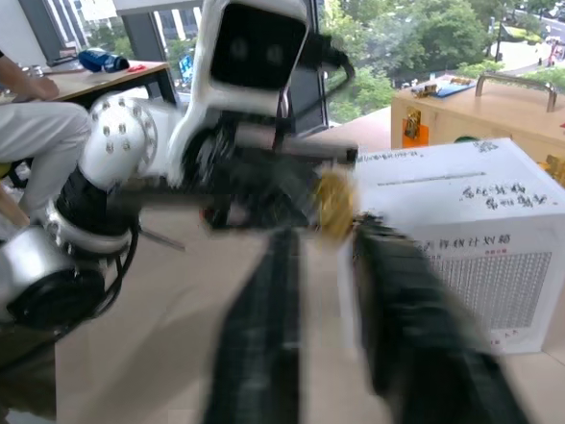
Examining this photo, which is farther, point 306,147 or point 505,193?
point 505,193

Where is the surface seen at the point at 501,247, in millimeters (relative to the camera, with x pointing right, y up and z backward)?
(153, -25, -262)

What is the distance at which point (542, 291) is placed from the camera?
0.28 metres

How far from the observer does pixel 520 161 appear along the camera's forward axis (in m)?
0.30

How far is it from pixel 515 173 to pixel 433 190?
65 millimetres

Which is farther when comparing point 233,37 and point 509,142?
point 509,142

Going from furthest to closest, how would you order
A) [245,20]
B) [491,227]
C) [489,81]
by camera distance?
1. [489,81]
2. [491,227]
3. [245,20]

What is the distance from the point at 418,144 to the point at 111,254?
0.39m

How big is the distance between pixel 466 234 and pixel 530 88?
301 mm

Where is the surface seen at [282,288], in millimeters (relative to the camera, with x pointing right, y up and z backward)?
(0, -14, -69)

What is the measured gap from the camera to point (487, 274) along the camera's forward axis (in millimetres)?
275

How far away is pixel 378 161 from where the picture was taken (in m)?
0.33

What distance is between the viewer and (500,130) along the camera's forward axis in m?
0.39

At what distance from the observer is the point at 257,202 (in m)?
0.15

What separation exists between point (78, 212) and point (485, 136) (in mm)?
406

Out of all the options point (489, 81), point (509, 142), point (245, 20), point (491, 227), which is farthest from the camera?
point (489, 81)

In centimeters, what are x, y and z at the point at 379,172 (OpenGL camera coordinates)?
(8.1, 3.3, -31.8)

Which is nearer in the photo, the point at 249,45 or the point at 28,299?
the point at 249,45

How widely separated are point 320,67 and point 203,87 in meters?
0.06

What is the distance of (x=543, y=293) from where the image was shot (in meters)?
0.28

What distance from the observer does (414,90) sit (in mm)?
495

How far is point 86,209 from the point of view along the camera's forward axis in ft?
0.91

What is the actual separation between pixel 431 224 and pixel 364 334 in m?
0.20
